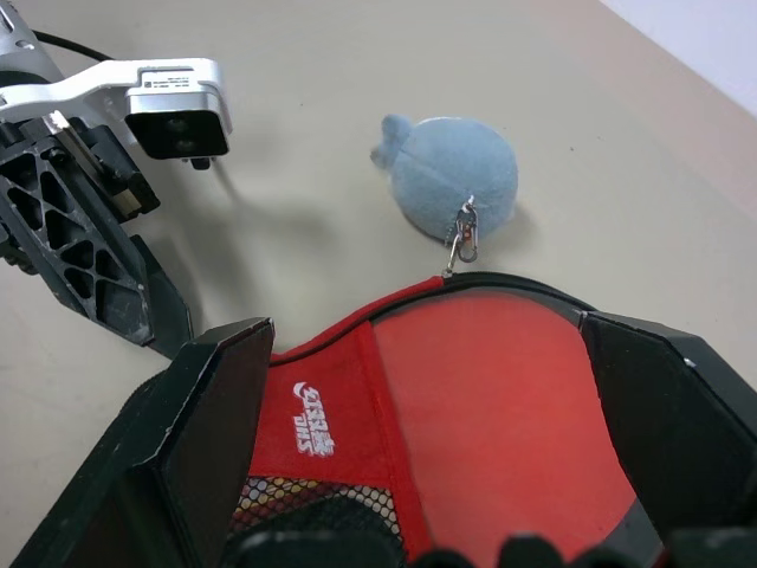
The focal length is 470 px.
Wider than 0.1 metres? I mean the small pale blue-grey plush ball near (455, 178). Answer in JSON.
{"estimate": false}
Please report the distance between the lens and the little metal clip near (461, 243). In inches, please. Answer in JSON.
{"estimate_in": 10.2}
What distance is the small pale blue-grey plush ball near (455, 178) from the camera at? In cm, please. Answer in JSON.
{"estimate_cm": 24.3}
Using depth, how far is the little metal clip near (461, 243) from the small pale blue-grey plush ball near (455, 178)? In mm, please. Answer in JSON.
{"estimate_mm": 37}
